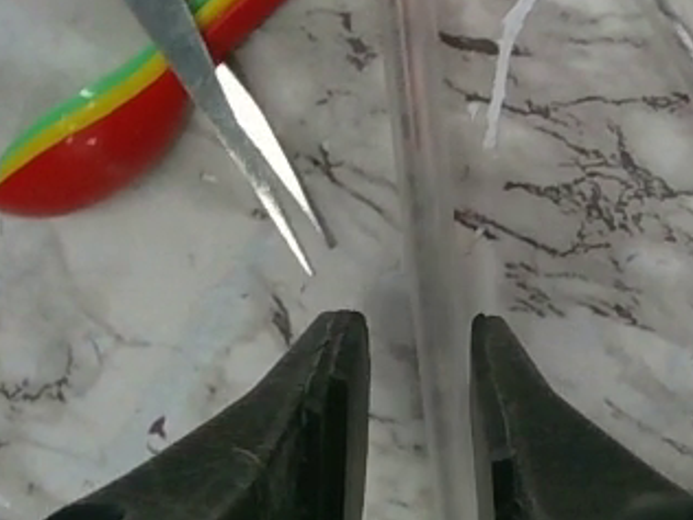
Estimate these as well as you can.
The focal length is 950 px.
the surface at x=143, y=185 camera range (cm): 16.3
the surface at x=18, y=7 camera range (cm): 15.5
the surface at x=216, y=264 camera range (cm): 16.6
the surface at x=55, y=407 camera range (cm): 18.5
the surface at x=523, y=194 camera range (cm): 15.1
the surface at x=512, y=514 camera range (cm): 7.4
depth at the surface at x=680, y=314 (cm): 15.4
